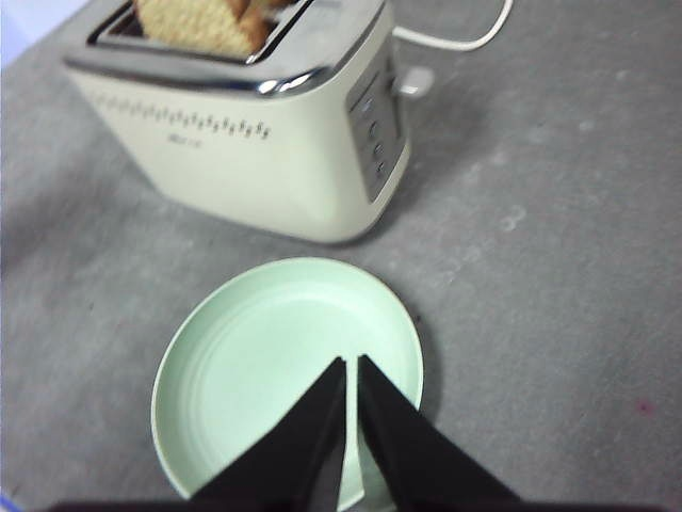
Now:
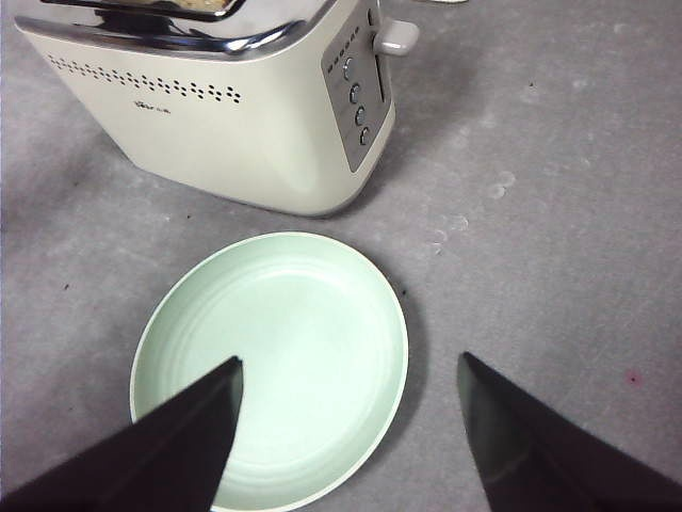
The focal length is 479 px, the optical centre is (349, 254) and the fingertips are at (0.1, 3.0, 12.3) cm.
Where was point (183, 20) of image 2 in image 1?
[219, 64]
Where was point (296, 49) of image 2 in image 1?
[322, 91]
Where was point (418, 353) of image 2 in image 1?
[432, 377]
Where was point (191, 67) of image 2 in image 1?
[224, 106]
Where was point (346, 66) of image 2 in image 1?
[366, 107]
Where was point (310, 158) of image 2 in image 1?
[330, 190]
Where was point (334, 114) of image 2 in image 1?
[354, 150]
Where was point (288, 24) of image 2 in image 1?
[315, 68]
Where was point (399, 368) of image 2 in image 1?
[413, 391]
